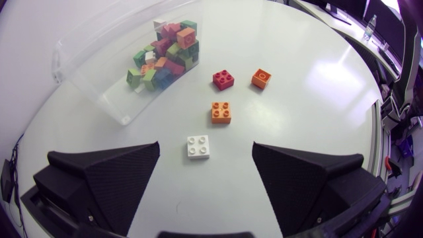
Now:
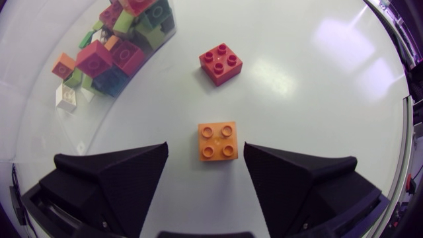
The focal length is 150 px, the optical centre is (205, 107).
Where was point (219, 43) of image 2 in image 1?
[223, 69]
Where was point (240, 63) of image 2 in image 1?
[233, 79]
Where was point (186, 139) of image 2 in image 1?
[203, 113]
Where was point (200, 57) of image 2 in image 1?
[213, 75]
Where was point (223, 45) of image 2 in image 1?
[225, 70]
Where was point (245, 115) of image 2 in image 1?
[235, 104]
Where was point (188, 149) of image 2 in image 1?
[204, 118]
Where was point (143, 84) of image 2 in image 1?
[179, 87]
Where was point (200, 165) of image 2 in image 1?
[211, 126]
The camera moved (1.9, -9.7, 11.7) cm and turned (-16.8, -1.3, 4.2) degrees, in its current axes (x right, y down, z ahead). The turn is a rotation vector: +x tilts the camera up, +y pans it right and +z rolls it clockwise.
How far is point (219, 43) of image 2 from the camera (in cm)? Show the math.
Same point in image 1: (223, 69)
Lens distortion: too large to triangulate
Depth by eye ≈ 16.8 cm
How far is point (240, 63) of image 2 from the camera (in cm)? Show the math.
Same point in image 1: (233, 79)
Lens distortion: small
Without the rotation = (233, 79) rotated by (16.8, 1.3, -4.2) degrees = (236, 27)
Disparity in y = 27 - 63 = -36 px
Pixels from centre = 27 - 107 = -80 px
Depth = (focal length × move down - pixels from centre × move ahead) / disparity = (150 × (-9.7) - (-80) × 11.7) / (-36) = (-1455 - (-936)) / (-36) = -519 / (-36) = 14.4 cm
